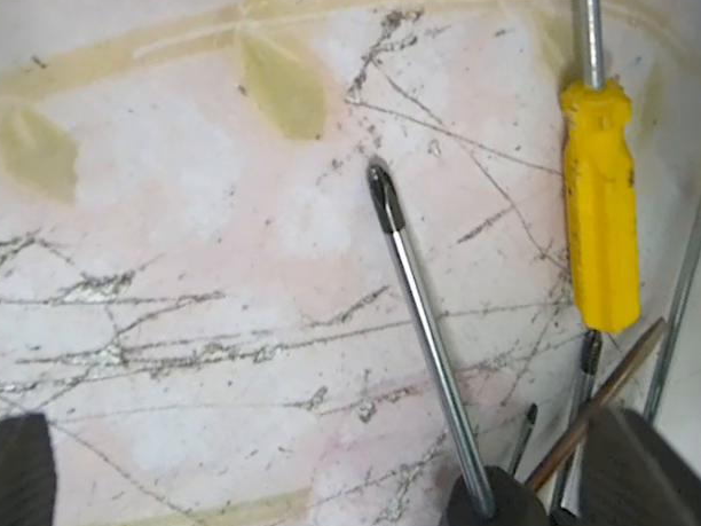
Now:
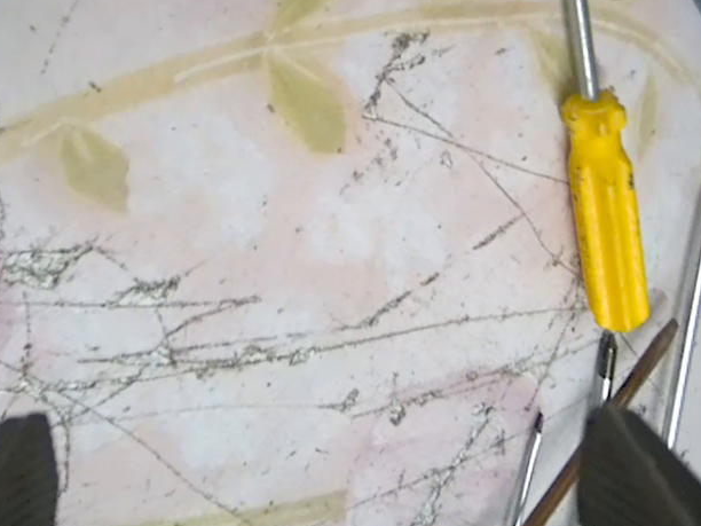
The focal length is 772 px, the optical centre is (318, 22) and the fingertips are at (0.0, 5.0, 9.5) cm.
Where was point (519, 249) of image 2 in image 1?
[506, 243]
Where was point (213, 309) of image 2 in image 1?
[171, 306]
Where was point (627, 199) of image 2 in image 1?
[625, 197]
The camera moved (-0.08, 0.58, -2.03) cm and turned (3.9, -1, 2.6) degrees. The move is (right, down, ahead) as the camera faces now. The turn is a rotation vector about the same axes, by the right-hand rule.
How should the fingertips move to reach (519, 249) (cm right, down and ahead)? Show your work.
Same point in image 1: (506, 243)
Lens distortion: small
With the camera's turn undone = (506, 243) rotated by (-3.9, 1, -2.6) degrees = (536, 293)
Parallax in y = 293 - 249 = 44 px
Pixels from centre = 293 - 22 = 271 px
Depth = (focal length * move down - pixels from centre * move ahead) / parallax = (772 * 0.58 - 271 * (-2.03)) / 44 = (447.76 - (-550.13)) / 44 = 997.89 / 44 = 22.7 cm
Right of the camera ≈ 5.9 cm
Down from the camera ≈ 6.2 cm
Offset = (right, down, depth) - fingertips = (5.9, 6.2, 22.7) - (0.0, 5.0, 9.5) = (5.9, 1.2, 13.2) cm
If I closed now, would that point be between the fingertips? no
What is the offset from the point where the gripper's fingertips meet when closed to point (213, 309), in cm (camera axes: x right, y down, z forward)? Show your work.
Same point in image 1: (171, 306)
Lens distortion: small
With the camera's turn undone = (171, 306) rotated by (-3.9, 1, -2.6) degrees = (196, 373)
Parallax in y = 373 - 309 = 64 px
Pixels from centre = 373 - 22 = 351 px
Depth = (focal length * move down - pixels from centre * move ahead) / parallax = (772 * 0.58 - 351 * (-2.03)) / 64 = (447.76 - (-712.53)) / 64 = 1160.29 / 64 = 18.1 cm
Right of the camera ≈ -2.5 cm
Down from the camera ≈ 6.3 cm
Offset = (right, down, depth) - fingertips = (-2.5, 6.3, 18.1) - (0.0, 5.0, 9.5) = (-2.5, 1.3, 8.6) cm
If I closed now, would that point be between the fingertips? no
